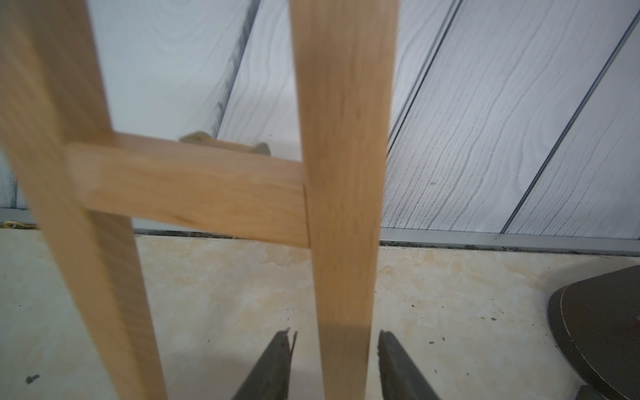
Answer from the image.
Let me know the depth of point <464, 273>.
0.286 metres.
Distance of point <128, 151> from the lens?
0.060 metres.
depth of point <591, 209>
0.306 metres.
